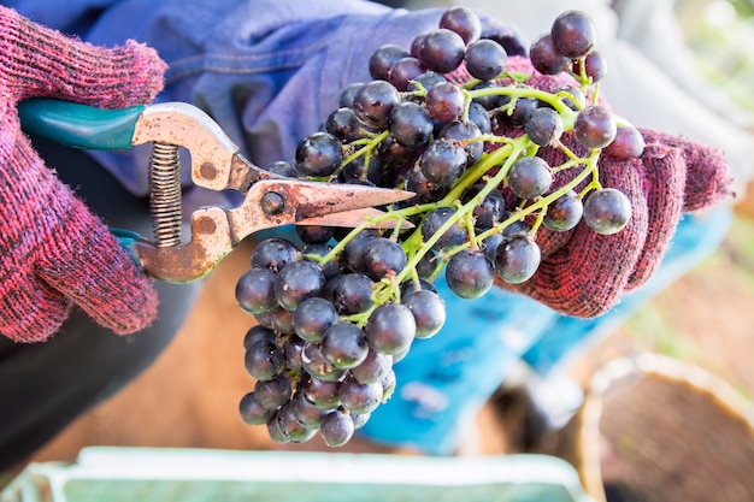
Input: The bunch of grapes — how wide is it in reality? Roughly is fine. Don't use digits.
Output: three inches
Input: The pruning shears near (210, 175) — how wide is it in reality? Roughly is fine. Don't use digits.
Output: two inches
Input: Using depth, how far is the dark purple grape near (390, 329) from the pruning shears near (210, 175)? Roughly is fine. Don't use digits.
Output: four inches
Input: Need to know how long the bunch of grapes is before moving on. Roughly is fine. Don't use digits.
Output: seven inches
Input: Can you tell whether the metal spring on shears near (165, 194) is broader than 1 inch? Yes or no?
Output: no
